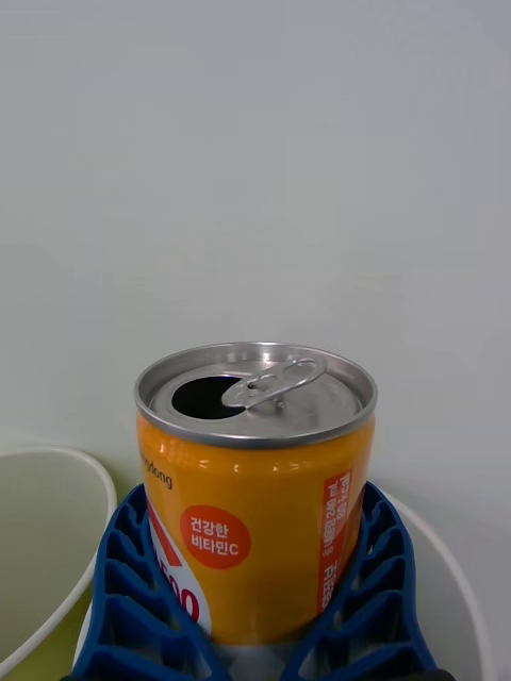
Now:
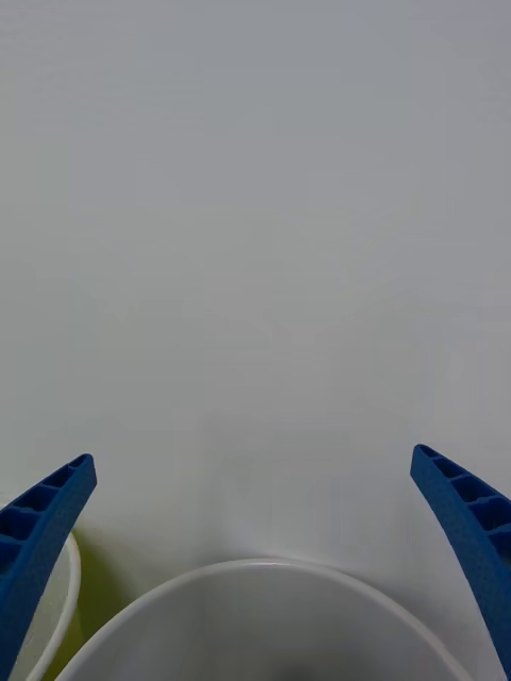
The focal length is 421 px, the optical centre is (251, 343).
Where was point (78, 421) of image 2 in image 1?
[96, 369]
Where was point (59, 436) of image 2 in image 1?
[79, 384]
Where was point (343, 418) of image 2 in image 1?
[323, 341]
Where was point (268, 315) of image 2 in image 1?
[255, 259]
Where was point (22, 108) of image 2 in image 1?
[16, 87]
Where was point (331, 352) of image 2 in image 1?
[310, 287]
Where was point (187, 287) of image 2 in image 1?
[183, 241]
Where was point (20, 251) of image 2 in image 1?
[29, 221]
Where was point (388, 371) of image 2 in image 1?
[357, 298]
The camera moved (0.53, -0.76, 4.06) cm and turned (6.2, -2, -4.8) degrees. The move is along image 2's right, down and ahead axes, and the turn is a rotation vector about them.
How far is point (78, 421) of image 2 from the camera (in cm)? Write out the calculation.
Same point in image 1: (96, 369)
Lens distortion: small
With the camera's turn undone = (96, 369) rotated by (-6.2, 2, 4.8) degrees = (107, 402)
Parallax in x = 107 − 78 = 29 px
Pixels from centre = 107 − 251 = -144 px
Depth = (focal length × move right − pixels from centre × move ahead) ÷ parallax = (421 × 0.53 − (-144) × 4.06) ÷ 29 = (223.13 − (-584.64)) ÷ 29 = 807.77 ÷ 29 = 27.9 cm
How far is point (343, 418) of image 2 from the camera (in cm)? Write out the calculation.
Same point in image 1: (323, 341)
Lens distortion: small
With the camera's turn undone = (323, 341) rotated by (-6.2, 2, 4.8) degrees = (337, 394)
Parallax in y = 394 − 418 = -24 px
Pixels from centre = 394 − 343 = 51 px
Depth = (focal length × move down − pixels from centre × move ahead) ÷ parallax = (421 × (-0.76) − 51 × 4.06) ÷ (-24) = (-319.96 − 207.06) ÷ (-24) = -527.02 ÷ (-24) = 22.0 cm
